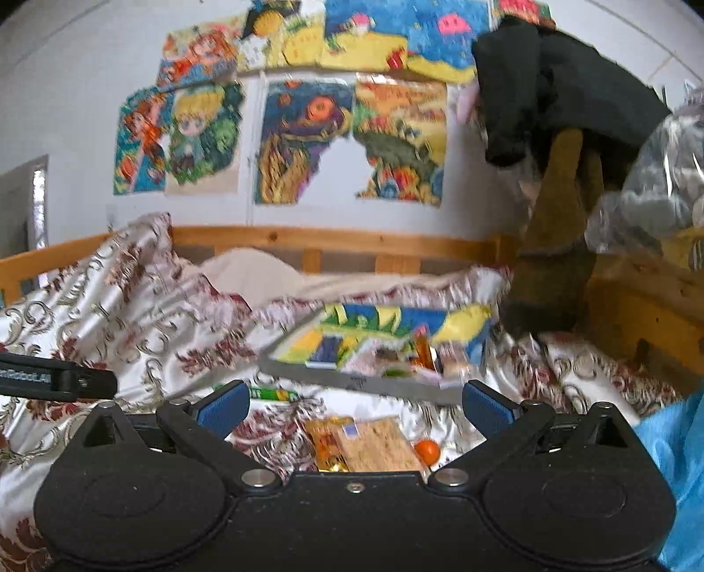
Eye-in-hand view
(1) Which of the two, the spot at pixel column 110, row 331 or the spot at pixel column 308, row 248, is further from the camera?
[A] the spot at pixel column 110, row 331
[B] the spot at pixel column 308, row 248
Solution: [B]
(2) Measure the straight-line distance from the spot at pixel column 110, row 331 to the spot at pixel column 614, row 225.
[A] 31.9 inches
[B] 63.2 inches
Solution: [A]
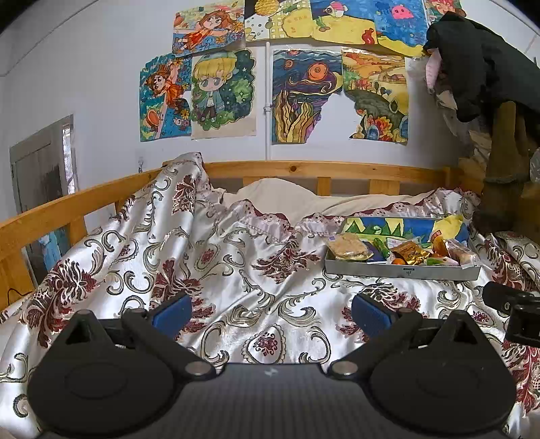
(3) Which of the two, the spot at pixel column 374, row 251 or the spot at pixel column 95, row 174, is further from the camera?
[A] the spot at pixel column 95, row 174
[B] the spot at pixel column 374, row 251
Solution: [A]
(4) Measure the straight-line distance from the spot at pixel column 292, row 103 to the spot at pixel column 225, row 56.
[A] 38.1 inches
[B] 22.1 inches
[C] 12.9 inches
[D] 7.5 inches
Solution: [C]
